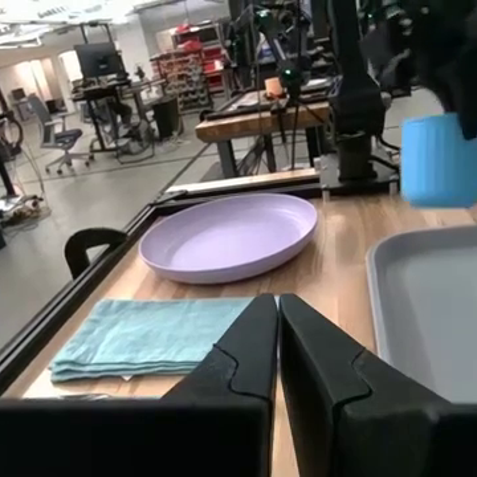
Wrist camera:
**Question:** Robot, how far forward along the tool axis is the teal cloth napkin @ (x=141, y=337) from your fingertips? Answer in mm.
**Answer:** 293mm

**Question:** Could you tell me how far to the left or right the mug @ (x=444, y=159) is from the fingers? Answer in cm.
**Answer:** 18.9cm right

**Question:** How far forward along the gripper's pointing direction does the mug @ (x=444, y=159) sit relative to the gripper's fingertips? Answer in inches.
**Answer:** 13.1in

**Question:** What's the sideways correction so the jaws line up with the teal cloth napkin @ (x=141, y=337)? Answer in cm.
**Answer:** 11.8cm left

